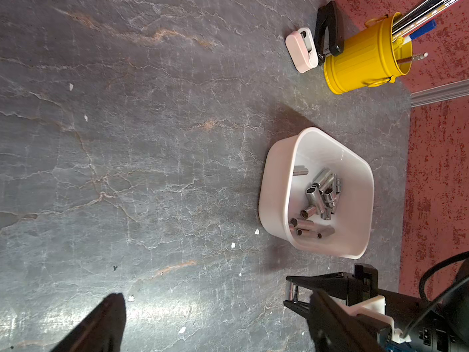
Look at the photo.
Suppose the yellow cup moved straight down the image without any sideways drift. Would it end up in the right half of the frame? yes
Would the yellow cup get closer to the centre if the camera's view shifted right? yes
